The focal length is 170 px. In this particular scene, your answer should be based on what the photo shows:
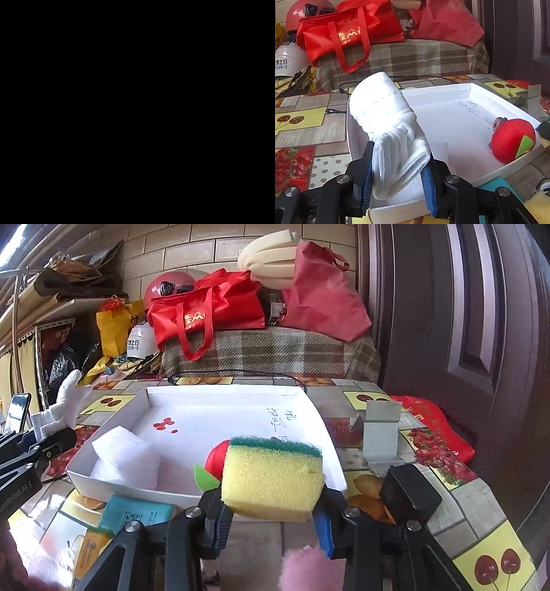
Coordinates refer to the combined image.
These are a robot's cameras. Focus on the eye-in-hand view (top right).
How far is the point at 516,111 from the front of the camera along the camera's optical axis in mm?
299

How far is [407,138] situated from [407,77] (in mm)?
584

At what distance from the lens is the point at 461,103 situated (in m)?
0.398

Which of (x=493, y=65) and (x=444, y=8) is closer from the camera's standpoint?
(x=444, y=8)

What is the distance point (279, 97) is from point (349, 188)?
69.5 centimetres

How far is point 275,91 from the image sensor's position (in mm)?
552

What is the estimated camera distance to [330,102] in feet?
1.383

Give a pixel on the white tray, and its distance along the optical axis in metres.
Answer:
(457, 116), 0.345 metres

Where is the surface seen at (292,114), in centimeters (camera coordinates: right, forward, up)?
(-30.6, 36.6, -0.8)

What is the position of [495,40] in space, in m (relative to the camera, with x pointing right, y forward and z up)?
(0.395, 0.688, 0.326)

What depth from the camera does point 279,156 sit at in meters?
0.222

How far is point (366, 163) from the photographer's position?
0.091m

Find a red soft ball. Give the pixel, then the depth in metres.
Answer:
[512,141], 0.191 metres

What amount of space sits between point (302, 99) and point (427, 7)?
1.826 feet

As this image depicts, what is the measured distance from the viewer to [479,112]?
0.361 meters

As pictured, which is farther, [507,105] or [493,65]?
[493,65]

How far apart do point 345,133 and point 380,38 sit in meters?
0.428

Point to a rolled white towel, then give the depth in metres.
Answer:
(390, 124), 0.110 metres

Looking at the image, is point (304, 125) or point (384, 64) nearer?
point (304, 125)

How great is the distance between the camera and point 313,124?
32.2 centimetres
